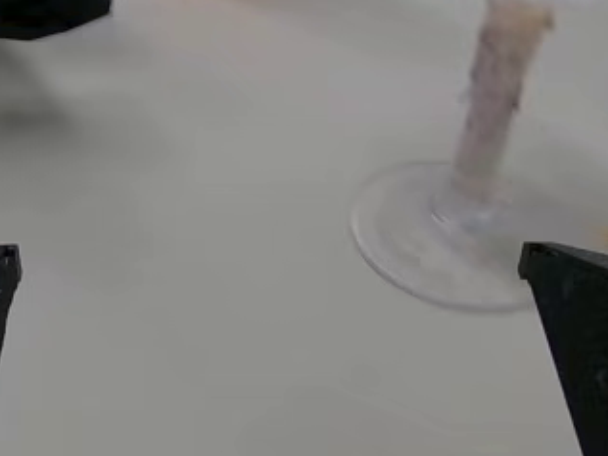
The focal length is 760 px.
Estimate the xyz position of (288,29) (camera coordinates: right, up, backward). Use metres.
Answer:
(-0.007, 0.090, -0.341)

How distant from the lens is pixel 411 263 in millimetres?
230

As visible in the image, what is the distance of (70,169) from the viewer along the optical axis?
250mm

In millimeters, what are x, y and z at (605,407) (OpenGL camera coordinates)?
(33, -20, -90)

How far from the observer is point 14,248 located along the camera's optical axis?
9.7 cm

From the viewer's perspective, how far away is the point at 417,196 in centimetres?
25.3

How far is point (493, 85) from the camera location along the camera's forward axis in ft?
0.659

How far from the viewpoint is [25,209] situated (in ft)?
0.764

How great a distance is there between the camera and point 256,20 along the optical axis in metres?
0.348

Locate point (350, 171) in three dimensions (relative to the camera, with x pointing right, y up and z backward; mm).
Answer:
(15, 19, -262)

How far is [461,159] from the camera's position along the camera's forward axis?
0.232 metres

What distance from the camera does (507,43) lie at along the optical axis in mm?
190
